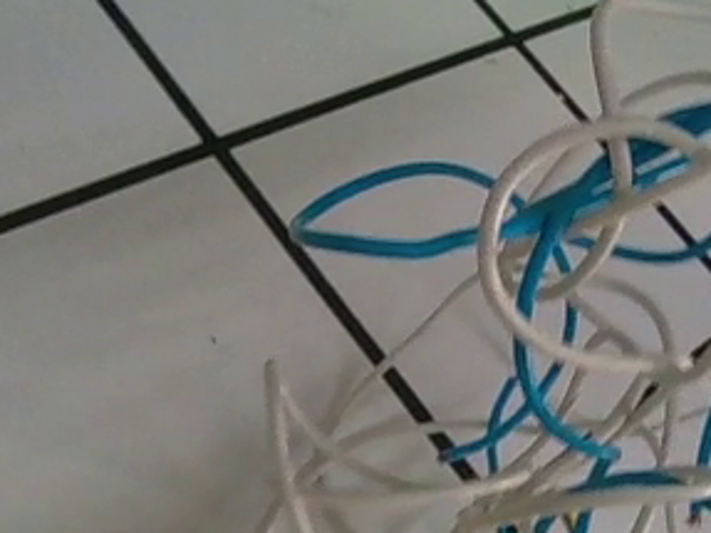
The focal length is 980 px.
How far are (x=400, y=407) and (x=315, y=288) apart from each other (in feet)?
0.102

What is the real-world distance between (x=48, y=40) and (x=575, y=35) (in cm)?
14.6

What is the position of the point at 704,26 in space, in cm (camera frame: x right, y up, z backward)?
(11.2, 7.7, -31.0)

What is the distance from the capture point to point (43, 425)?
0.571ft

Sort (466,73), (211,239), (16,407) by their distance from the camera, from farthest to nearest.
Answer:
(466,73) > (211,239) > (16,407)

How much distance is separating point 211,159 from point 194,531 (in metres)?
0.083

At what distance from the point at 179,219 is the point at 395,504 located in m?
0.073

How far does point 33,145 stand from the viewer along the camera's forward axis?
0.206 metres

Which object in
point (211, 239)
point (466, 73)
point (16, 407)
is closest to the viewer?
point (16, 407)

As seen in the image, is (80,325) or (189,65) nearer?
(80,325)

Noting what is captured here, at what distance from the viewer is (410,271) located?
0.218 meters

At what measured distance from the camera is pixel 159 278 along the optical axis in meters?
0.197

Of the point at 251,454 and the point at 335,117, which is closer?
the point at 251,454

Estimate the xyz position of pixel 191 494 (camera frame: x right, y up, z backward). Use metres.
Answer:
(-0.029, -0.041, -0.175)

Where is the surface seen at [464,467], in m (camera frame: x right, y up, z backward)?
(0.022, -0.041, -0.195)

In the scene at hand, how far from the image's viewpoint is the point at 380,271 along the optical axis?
8.49 inches

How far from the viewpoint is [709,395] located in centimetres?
22.6

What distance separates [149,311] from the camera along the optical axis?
0.633 ft

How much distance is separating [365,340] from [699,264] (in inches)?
3.94

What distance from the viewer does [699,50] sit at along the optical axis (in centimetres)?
30.3

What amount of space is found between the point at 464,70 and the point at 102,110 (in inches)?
3.76

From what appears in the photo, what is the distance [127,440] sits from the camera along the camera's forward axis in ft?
0.582

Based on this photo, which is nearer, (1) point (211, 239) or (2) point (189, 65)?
(1) point (211, 239)
